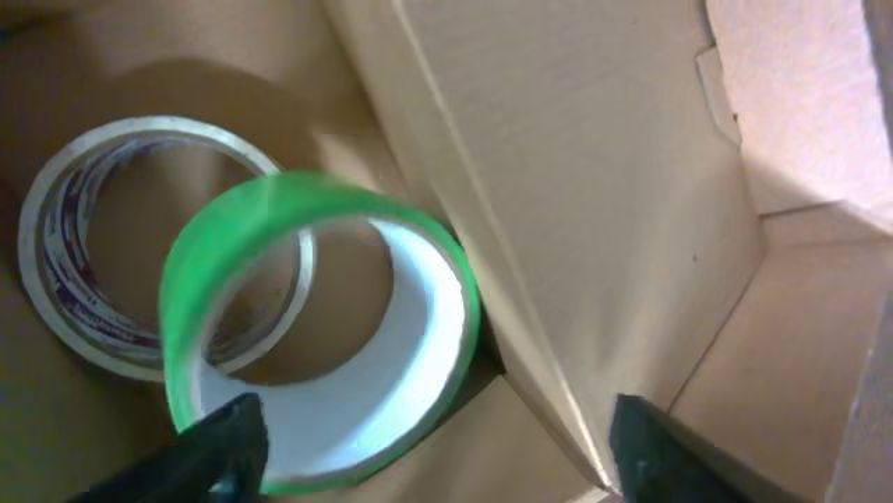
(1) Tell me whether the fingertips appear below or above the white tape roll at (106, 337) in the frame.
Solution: The fingertips appear below the white tape roll at (106, 337) in the frame.
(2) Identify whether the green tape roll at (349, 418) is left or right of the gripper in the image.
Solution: Confirmed: left.
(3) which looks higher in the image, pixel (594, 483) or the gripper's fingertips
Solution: The gripper's fingertips are higher in the image.
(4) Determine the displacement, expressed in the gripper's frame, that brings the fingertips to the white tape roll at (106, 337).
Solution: Move the gripper 0.120 meters left, 0.023 meters down and 0.059 meters forward.
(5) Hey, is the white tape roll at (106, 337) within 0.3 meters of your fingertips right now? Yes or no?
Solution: yes
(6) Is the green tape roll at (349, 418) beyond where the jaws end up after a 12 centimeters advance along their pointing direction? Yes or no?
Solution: no
